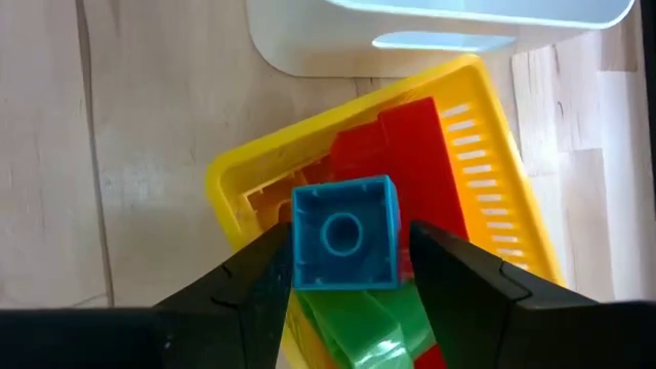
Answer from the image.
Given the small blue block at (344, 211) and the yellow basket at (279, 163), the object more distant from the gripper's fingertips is the yellow basket.
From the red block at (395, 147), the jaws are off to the left as seen in the photo.
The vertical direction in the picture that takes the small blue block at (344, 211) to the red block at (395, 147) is up.
